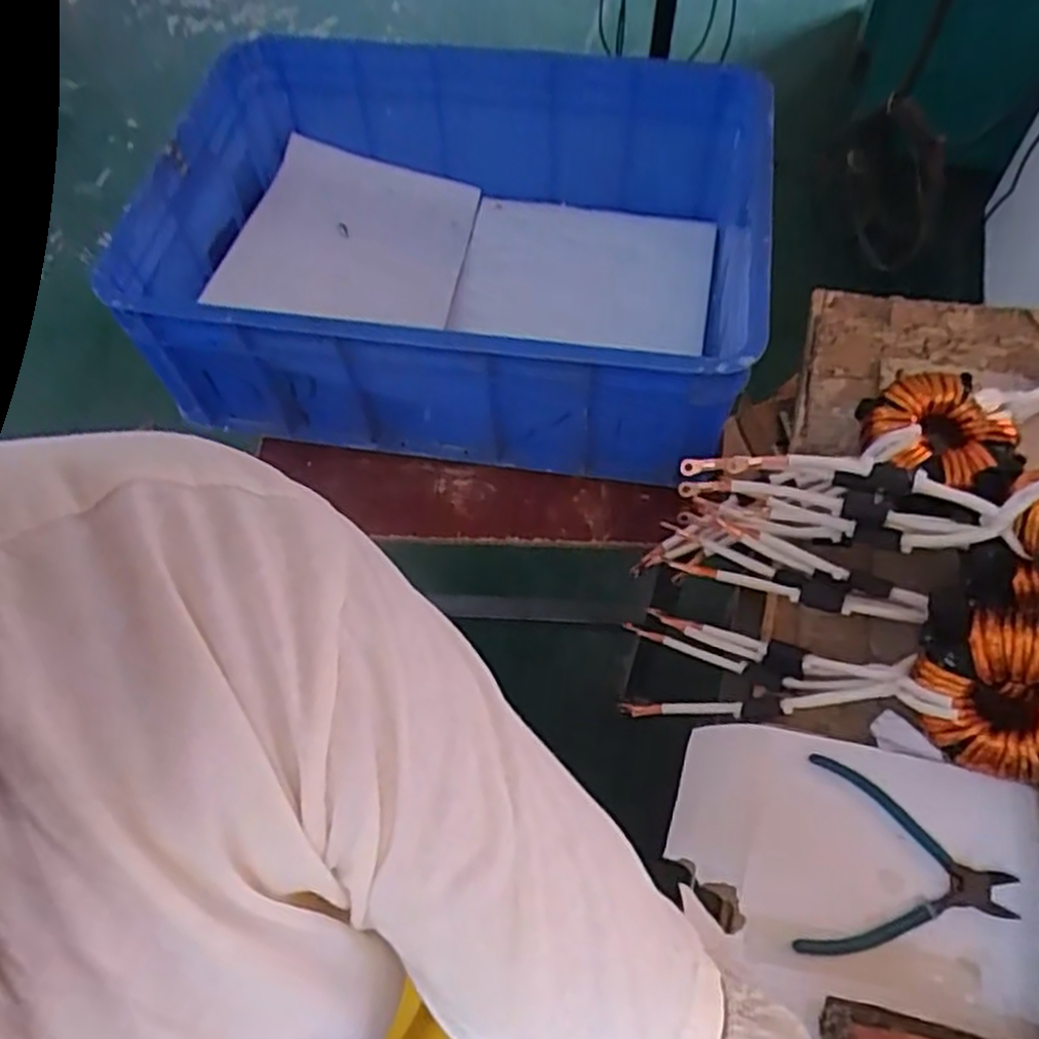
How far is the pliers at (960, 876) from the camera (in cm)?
53.7
